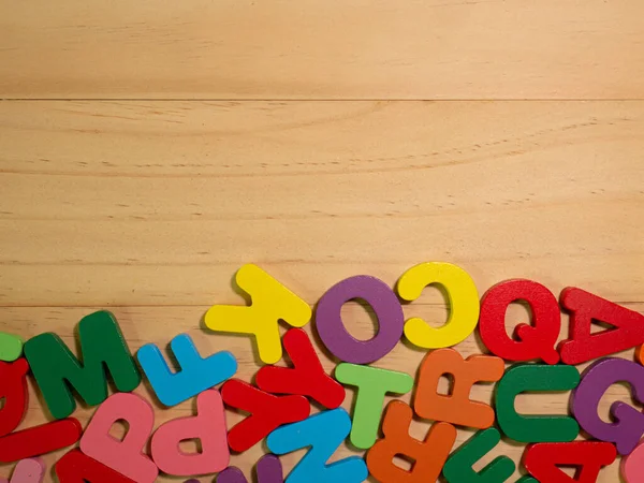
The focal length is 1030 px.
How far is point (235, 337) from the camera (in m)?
0.436
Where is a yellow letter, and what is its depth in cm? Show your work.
Pixel: (261, 311)
Edge pixels: (210, 307), (309, 319)
Apparent size = sqrt((309 - 210)**2 + (319 - 307)**2) = 100 px
Physical size ~ 4.1 cm
Depth = focal length * physical size / apparent size = 1030 * 4.1 / 100 = 42.2 cm
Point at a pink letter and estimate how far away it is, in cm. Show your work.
Pixel: (194, 430)
Edge pixels: (165, 472), (222, 403)
Apparent size = sqrt((222 - 165)**2 + (472 - 403)**2) = 89 px
Physical size ~ 3.8 cm
Depth = focal length * physical size / apparent size = 1030 * 3.8 / 89 = 44.0 cm
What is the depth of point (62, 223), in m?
0.425
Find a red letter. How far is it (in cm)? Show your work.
Pixel: (302, 374)
Edge pixels: (264, 366), (342, 400)
Apparent size = sqrt((342 - 264)**2 + (400 - 366)**2) = 85 px
Physical size ~ 3.6 cm
Depth = focal length * physical size / apparent size = 1030 * 3.6 / 85 = 43.6 cm
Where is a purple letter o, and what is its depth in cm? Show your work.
Pixel: (379, 307)
Edge pixels: (322, 341), (397, 297)
Apparent size = sqrt((397 - 322)**2 + (341 - 297)**2) = 87 px
Physical size ~ 3.6 cm
Depth = focal length * physical size / apparent size = 1030 * 3.6 / 87 = 42.6 cm
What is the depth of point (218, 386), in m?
0.436
